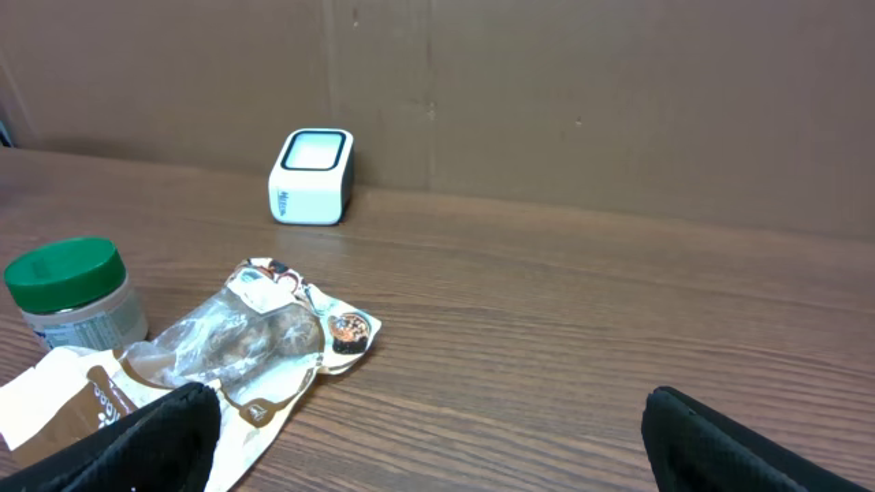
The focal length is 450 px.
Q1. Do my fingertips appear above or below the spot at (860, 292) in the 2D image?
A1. Below.

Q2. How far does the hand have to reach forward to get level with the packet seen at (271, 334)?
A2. 19.8 centimetres.

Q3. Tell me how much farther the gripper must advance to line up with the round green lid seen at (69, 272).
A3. 19.1 centimetres.

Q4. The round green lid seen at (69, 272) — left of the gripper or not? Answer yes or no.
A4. Yes.

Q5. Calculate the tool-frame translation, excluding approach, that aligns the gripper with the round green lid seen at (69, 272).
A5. Left: 25.1 centimetres and down: 7.1 centimetres.

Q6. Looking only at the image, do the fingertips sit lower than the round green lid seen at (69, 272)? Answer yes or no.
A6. Yes.

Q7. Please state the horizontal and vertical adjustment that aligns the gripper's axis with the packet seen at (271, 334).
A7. Left: 12.1 centimetres and down: 12.6 centimetres.

